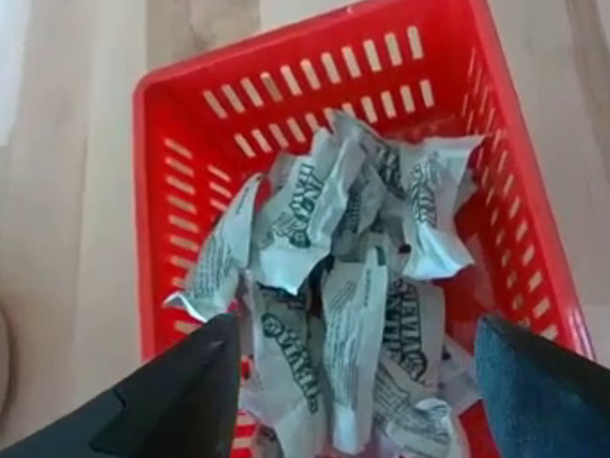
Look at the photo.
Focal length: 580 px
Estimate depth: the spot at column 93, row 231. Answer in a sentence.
The depth is 25.0 centimeters.

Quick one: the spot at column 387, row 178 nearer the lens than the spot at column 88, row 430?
no

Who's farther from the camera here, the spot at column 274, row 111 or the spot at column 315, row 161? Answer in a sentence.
The spot at column 274, row 111 sits farther back.

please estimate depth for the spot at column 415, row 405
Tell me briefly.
Roughly 15.9 centimeters.

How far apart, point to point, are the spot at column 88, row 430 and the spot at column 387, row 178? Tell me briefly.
About 14.4 centimeters apart.

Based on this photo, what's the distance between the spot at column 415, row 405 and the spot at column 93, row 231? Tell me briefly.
Estimated: 15.9 centimeters.

